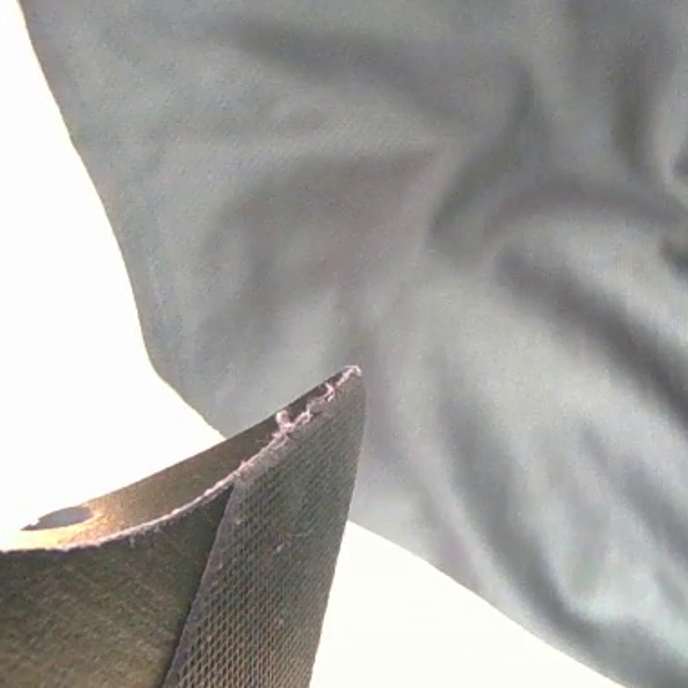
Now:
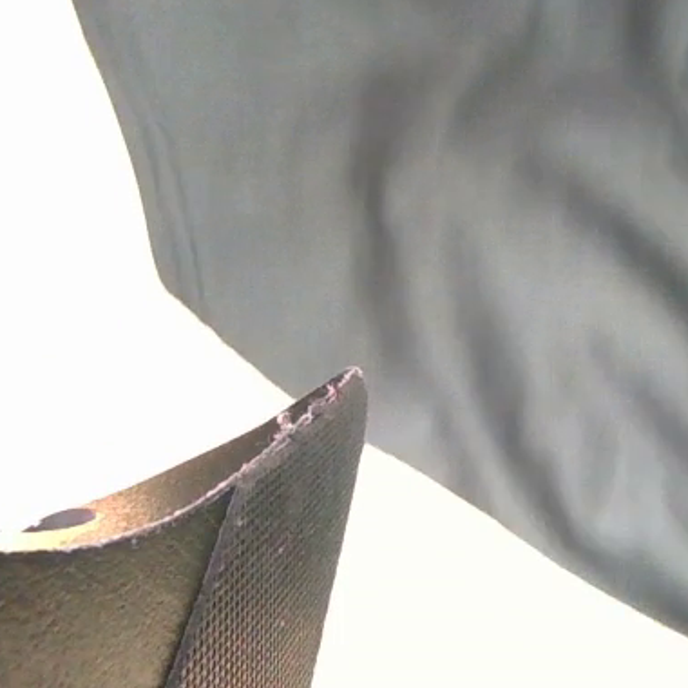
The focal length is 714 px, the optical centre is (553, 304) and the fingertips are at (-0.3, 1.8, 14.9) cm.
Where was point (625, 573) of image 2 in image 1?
[615, 651]
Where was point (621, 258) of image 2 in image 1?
[612, 354]
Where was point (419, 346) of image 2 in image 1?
[401, 434]
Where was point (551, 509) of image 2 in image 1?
[538, 588]
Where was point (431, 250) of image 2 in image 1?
[413, 346]
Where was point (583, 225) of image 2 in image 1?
[572, 323]
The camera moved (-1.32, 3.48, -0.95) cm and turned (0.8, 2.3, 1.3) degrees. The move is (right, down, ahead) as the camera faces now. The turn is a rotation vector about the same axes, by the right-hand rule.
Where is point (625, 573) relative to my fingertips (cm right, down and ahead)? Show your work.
Match in image 1: (615, 651)
Lens distortion: small
Corrected for the turn = (615, 651) rotated by (-0.8, -2.3, -1.3) degrees = (595, 661)
Parallax in y = 661 − 573 = 88 px
Pixels from centre = 661 − 304 = 357 px
Depth = (focal length × move down − pixels from centre × move ahead) ÷ parallax = (714 × 3.48 − 357 × (-0.95)) ÷ 88 = (2484.72 − (-339.15)) ÷ 88 = 2823.87 ÷ 88 = 32.1 cm
Right of the camera = (x − centre x) × depth ÷ focal length = (625 − 553) × 32.1 ÷ 714 = 3.2 cm
Down from the camera = (y − centre y) × depth ÷ focal length = (573 − 304) × 32.1 ÷ 714 = 12.1 cm
From the fingertips = (right, down, depth) − fingertips = (3.2, 12.1, 32.1) − (-0.3, 1.8, 14.9) = (3.5, 10.3, 17.2) cm
Between the fingers? no
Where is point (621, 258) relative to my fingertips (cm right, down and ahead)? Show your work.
Match in image 1: (612, 354)
Lens distortion: small
Corrected for the turn = (612, 354) rotated by (-0.8, -2.3, -1.3) degrees = (585, 363)
Parallax in y = 363 − 258 = 105 px
Pixels from centre = 363 − 304 = 59 px
Depth = (focal length × move down − pixels from centre × move ahead) ÷ parallax = (714 × 3.48 − 59 × (-0.95)) ÷ 105 = (2484.72 − (-56.05)) ÷ 105 = 2540.77 ÷ 105 = 24.2 cm
Right of the camera = (x − centre x) × depth ÷ focal length = (621 − 553) × 24.2 ÷ 714 = 2.3 cm
Down from the camera = (y − centre y) × depth ÷ focal length = (258 − 304) × 24.2 ÷ 714 = -1.6 cm
From the fingertips = (right, down, depth) − fingertips = (2.3, -1.6, 24.2) − (-0.3, 1.8, 14.9) = (2.6, -3.4, 9.3) cm
Between the fingers? no
